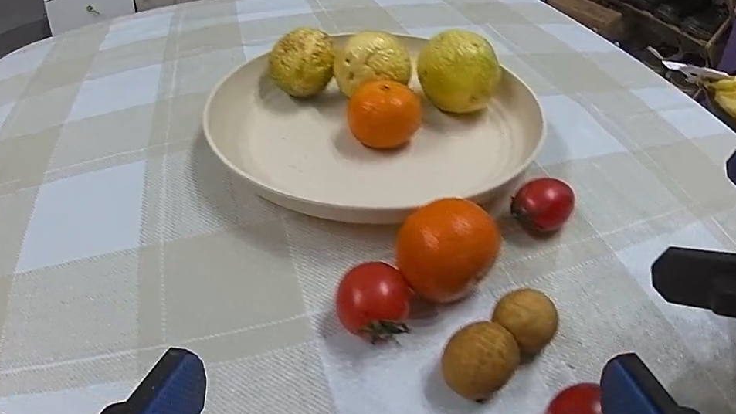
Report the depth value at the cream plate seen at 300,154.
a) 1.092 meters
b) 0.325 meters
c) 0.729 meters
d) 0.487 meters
b
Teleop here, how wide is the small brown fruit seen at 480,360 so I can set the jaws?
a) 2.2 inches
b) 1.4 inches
b
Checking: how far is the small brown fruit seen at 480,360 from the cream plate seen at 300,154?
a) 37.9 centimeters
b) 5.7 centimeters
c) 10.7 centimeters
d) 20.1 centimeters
d
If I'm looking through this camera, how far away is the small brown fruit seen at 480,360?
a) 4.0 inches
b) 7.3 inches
b
